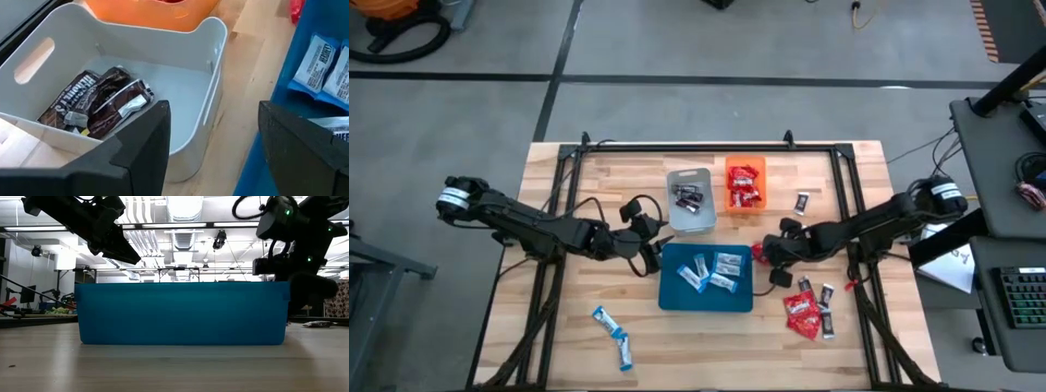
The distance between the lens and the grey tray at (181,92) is 295 millimeters.
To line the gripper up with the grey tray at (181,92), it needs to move 21 millimeters to the left.
